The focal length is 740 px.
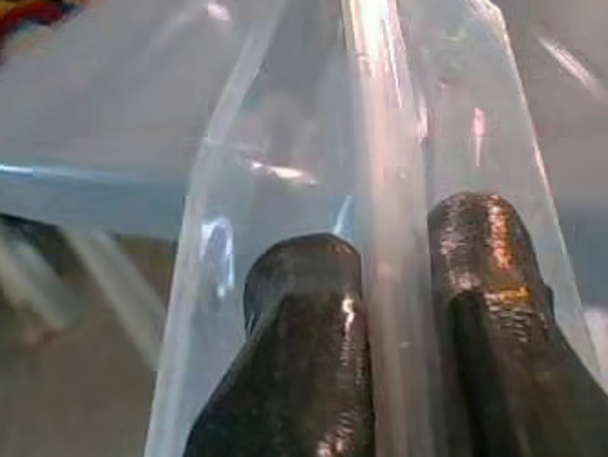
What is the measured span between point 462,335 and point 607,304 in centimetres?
13.4

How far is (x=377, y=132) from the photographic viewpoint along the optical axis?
0.09 meters

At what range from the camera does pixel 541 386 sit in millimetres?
61

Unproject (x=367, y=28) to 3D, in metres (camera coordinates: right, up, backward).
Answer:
(0.010, 0.030, -0.111)

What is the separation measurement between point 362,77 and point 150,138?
9.41 inches

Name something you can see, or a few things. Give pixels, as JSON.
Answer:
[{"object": "clear plastic container", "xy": [344, 44]}]

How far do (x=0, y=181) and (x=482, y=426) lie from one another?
1.245 ft

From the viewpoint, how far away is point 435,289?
7.8 centimetres

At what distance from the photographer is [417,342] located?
7.4 centimetres

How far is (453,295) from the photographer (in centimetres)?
7.3

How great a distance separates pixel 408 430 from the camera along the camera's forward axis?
0.07 metres

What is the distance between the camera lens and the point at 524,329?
0.217 ft

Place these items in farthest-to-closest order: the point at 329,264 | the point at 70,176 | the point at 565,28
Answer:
the point at 70,176 > the point at 565,28 > the point at 329,264

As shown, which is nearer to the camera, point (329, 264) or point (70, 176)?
point (329, 264)

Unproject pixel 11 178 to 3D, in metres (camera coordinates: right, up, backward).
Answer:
(-0.150, 0.026, -0.383)

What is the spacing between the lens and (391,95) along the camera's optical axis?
100 mm
